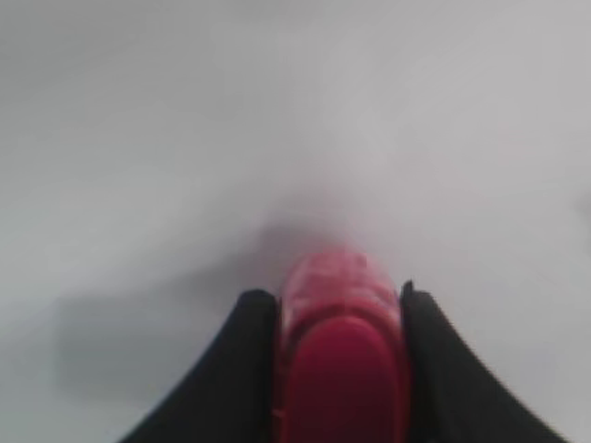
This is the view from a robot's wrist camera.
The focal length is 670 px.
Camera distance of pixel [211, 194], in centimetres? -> Pixel [211, 194] sits about 13.1 centimetres away.
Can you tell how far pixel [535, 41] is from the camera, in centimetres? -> 12.7 centimetres.
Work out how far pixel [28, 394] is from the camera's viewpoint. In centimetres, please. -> 13.7 centimetres from the camera.
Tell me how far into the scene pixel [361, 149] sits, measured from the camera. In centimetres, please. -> Pixel [361, 149] sits about 13.0 centimetres away.
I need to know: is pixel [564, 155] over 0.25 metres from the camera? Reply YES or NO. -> NO.
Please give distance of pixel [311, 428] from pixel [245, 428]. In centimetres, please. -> That's roughly 1.2 centimetres.
